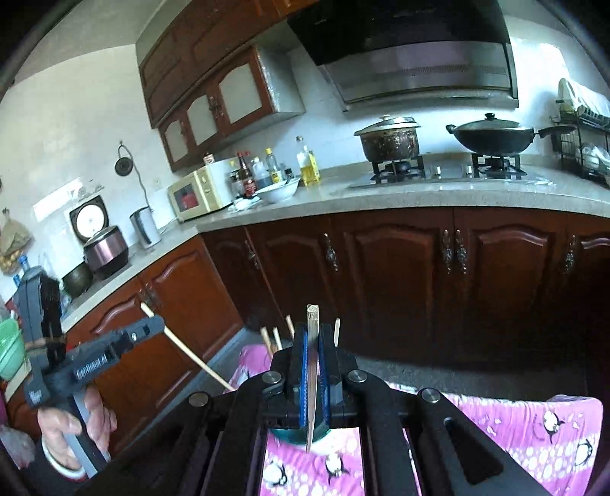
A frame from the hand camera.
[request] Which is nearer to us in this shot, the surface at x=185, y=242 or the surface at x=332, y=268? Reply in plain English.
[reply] Of the surface at x=185, y=242 and the surface at x=332, y=268, the lower depth value goes to the surface at x=332, y=268.
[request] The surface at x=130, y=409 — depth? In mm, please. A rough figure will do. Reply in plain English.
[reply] The surface at x=130, y=409 has a depth from the camera of 812 mm.
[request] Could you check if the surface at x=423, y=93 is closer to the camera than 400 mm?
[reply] no
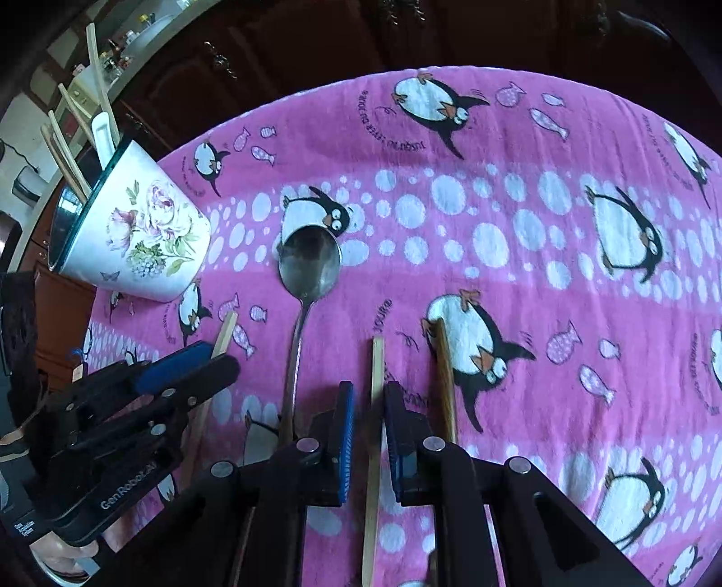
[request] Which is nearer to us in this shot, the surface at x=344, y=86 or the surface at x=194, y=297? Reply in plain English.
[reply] Of the surface at x=344, y=86 and the surface at x=194, y=297, the lower depth value goes to the surface at x=344, y=86.
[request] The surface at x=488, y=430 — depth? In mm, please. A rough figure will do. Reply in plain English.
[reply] The surface at x=488, y=430 has a depth from the camera of 102 mm.
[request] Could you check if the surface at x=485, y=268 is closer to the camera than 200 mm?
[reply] yes
